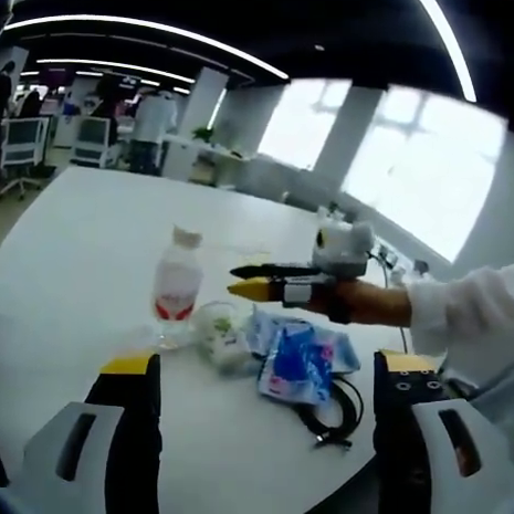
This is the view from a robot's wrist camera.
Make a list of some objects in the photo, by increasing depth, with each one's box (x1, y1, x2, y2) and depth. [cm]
black coiled cable: [294, 376, 365, 450]; 23.3 cm
clear plastic bottle: [153, 227, 203, 348]; 24.0 cm
blue plastic packet: [258, 322, 333, 405]; 31.1 cm
blue plastic packet: [244, 305, 360, 374]; 39.0 cm
white office chair: [71, 117, 119, 169]; 185.6 cm
green potted plant: [192, 126, 213, 144]; 331.0 cm

